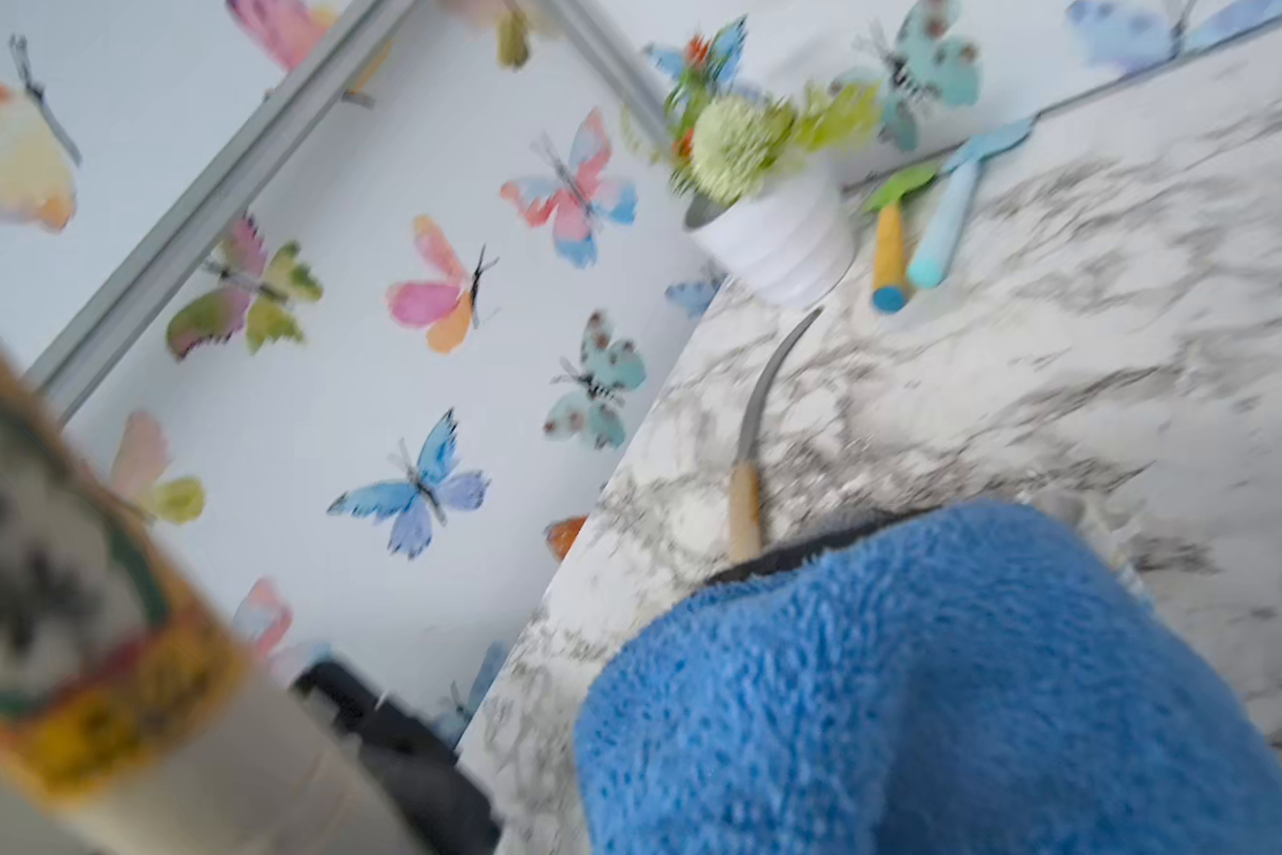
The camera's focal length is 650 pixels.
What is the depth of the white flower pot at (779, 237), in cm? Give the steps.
Actual size ~ 11.7 cm
Edge pixels: (716, 260), (850, 223)
Size in the image = sqrt((850 - 716)**2 + (260 - 223)**2) = 139 px
Depth = focal length * actual size / size in the image = 650 * 11.7 / 139 = 54.7 cm
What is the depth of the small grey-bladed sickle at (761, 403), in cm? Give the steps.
Actual size ~ 13.6 cm
Edge pixels: (735, 461), (800, 322)
Size in the image = sqrt((800 - 735)**2 + (461 - 322)**2) = 153 px
Depth = focal length * actual size / size in the image = 650 * 13.6 / 153 = 57.8 cm
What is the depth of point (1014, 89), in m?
0.524
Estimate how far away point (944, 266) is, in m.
0.463
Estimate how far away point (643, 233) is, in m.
0.751
